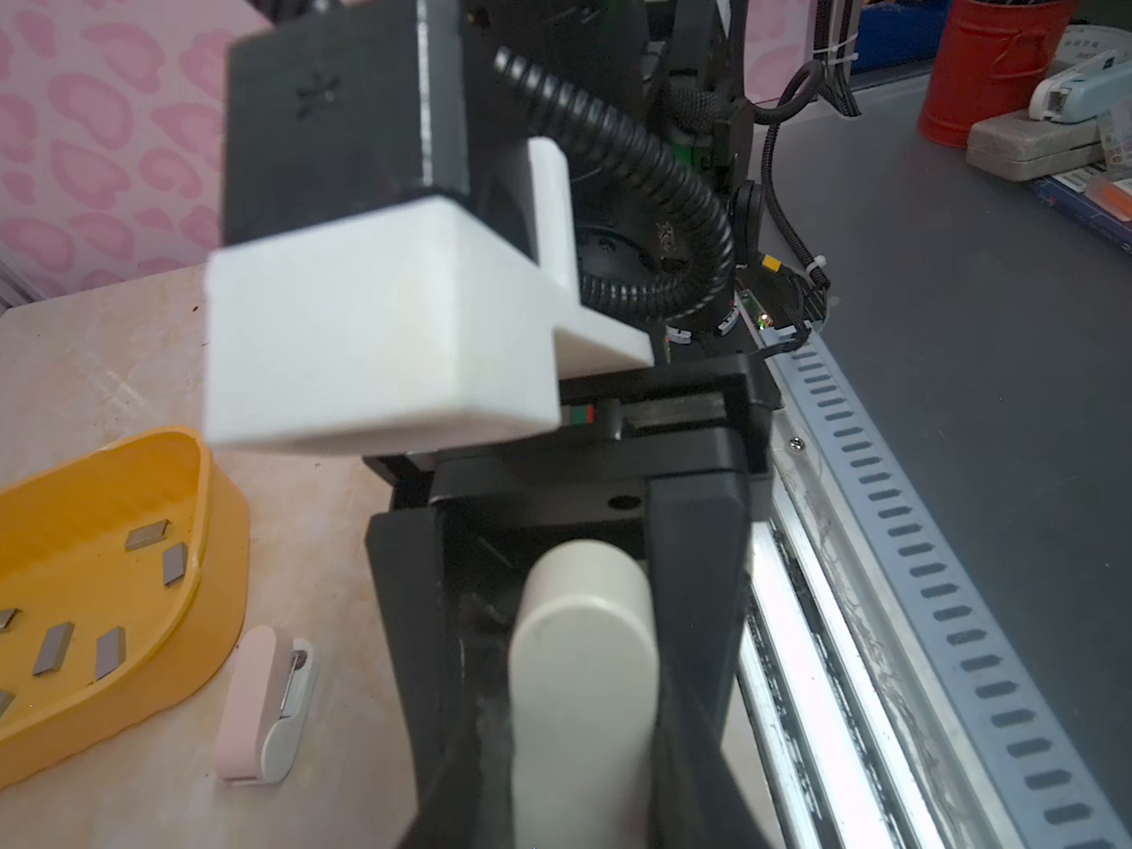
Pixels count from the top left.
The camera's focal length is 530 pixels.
**From the camera's point of view, which is nearer: the small pink stapler or the staples?**
The small pink stapler.

**Would the small pink stapler make it through a 4 inches-wide passage? Answer yes or no.**
Yes.

